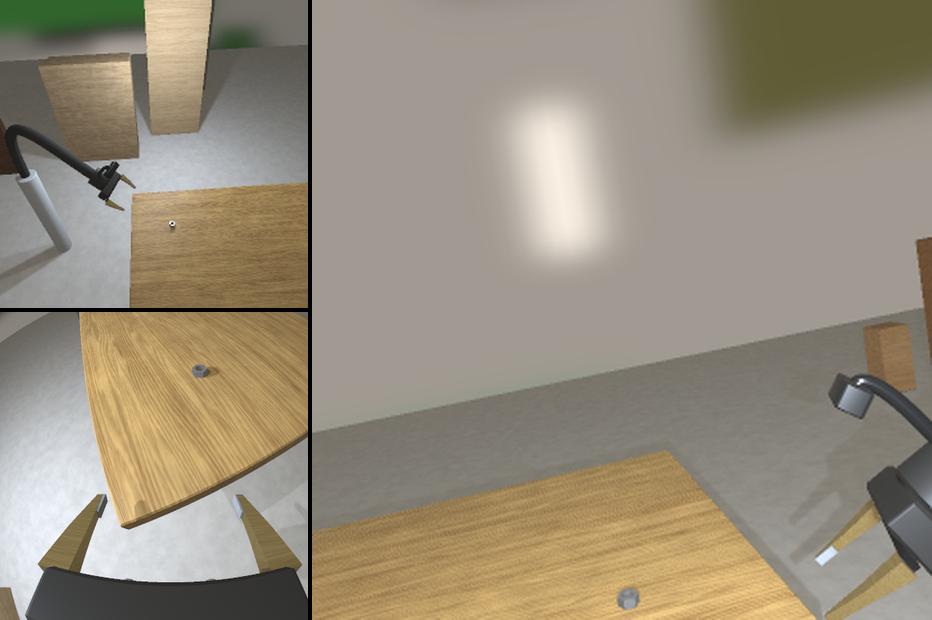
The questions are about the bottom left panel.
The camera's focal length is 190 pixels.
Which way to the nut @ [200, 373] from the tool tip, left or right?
Right
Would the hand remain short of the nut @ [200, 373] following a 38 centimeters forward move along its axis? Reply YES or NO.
NO
